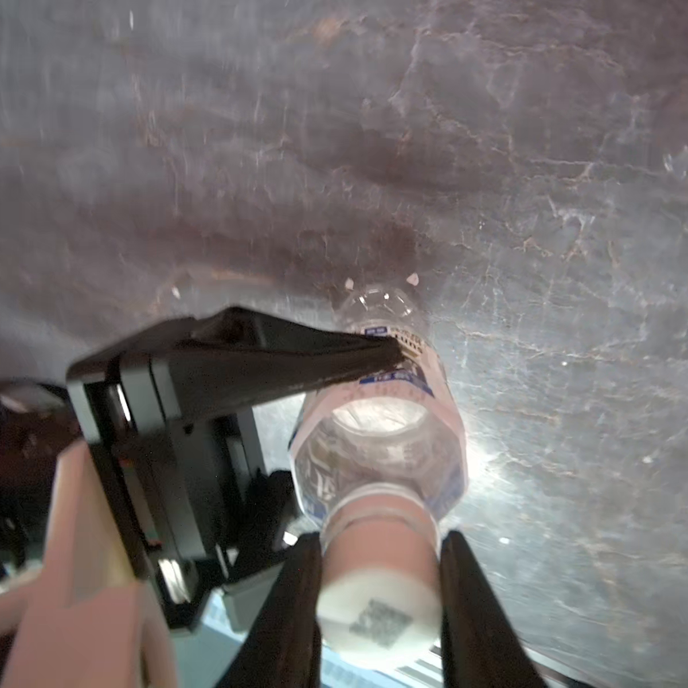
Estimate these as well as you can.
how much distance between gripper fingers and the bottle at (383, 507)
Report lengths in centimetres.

1.4 centimeters

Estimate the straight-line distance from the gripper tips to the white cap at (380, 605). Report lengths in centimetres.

1.5 centimeters

